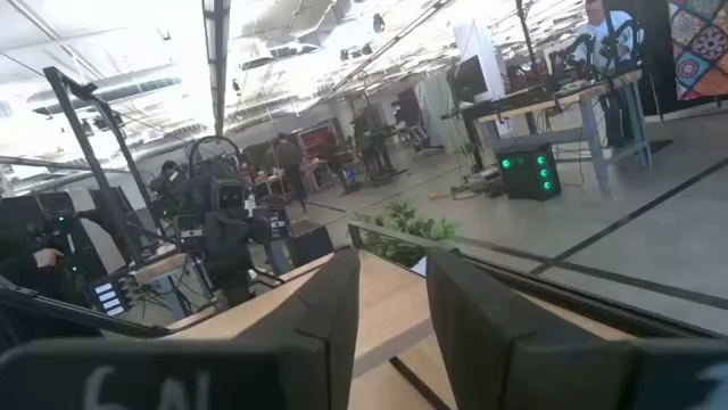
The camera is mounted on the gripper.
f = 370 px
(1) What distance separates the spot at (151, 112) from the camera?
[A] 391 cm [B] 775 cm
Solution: A
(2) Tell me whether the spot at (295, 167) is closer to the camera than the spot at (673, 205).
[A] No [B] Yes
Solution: A
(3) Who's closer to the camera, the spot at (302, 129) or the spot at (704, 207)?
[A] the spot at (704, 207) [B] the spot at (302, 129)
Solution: A
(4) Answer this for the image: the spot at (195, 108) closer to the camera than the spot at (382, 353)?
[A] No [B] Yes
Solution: A
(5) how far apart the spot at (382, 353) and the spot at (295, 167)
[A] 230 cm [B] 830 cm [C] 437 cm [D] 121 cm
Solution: C
